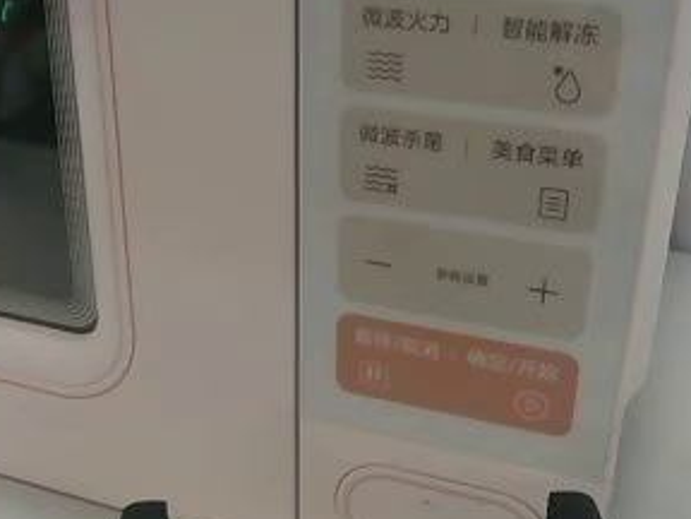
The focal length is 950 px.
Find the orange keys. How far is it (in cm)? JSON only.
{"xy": [459, 373], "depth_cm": 23.1}
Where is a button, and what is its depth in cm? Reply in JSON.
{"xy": [447, 517], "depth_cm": 25.1}
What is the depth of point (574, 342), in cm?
21.8
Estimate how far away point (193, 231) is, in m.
0.246
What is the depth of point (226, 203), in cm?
23.9
